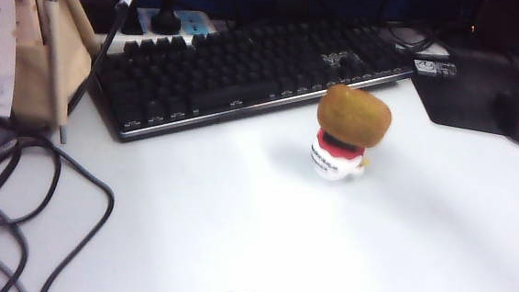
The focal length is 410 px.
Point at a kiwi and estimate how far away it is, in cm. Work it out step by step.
Pixel: (355, 116)
Endpoints: (321, 100), (385, 132)
Apparent size = sqrt((385 - 321)**2 + (132 - 100)**2) = 72 px
Real size ~ 6.8 cm
Depth = focal length * real size / apparent size = 410 * 6.8 / 72 = 38.7 cm
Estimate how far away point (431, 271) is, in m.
0.380
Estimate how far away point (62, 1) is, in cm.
37.4
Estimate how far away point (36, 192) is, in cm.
36.1
